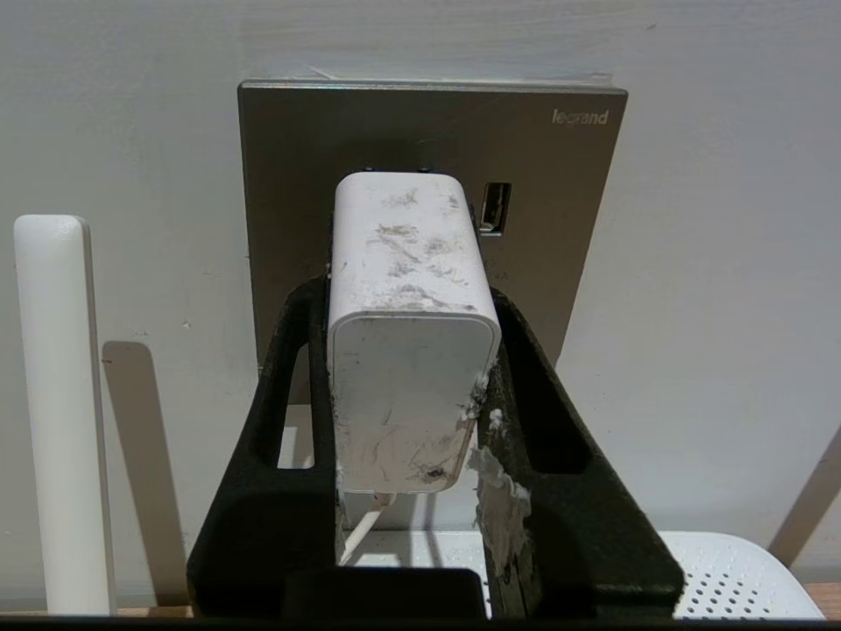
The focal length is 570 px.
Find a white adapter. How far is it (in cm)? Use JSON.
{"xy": [413, 314], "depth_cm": 9.6}
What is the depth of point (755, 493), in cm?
20.4
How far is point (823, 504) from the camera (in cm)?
20.9
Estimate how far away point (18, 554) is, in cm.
20.3
